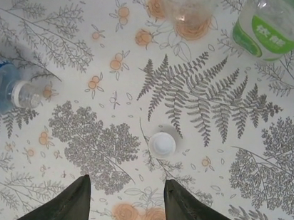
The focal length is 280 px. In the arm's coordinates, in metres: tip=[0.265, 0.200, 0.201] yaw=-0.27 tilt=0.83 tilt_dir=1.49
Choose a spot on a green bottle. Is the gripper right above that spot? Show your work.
Green bottle: pixel (279, 15)
Going straight down, the gripper lands at: (161, 156)
Offset right in the image ≈ 0.094 m
Offset up in the image ≈ 0.112 m
Image right, in the arm's axes = (cos(yaw), sin(yaw)) = (cos(-0.27), sin(-0.27)) = (0.964, -0.267)
Image up, in the arm's axes = (-sin(yaw), cos(yaw)) = (0.267, 0.964)
Move = offset right × image right + offset up × image up = 0.094 × (0.964, -0.267) + 0.112 × (0.267, 0.964) = (0.121, 0.083) m
Goal = tip + move = (0.265, 0.200) + (0.121, 0.083) = (0.386, 0.283) m
Distance to move = √(0.121² + 0.083²) = 0.147 m
Lined up (within 0.02 m)? 0.147 ≥ 0.02, so no
